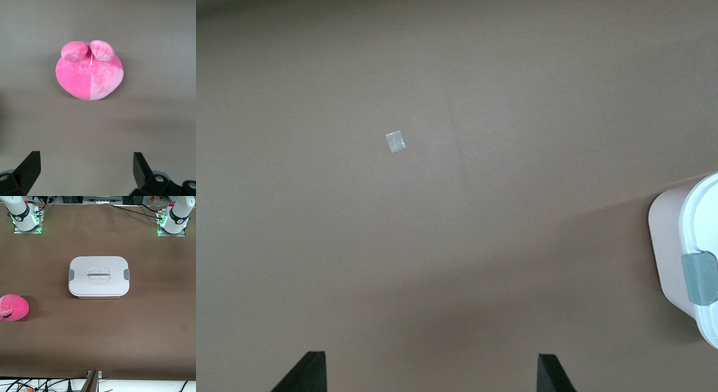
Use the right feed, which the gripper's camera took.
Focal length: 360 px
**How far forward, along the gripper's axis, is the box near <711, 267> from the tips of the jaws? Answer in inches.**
10 in

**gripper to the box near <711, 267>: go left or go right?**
right

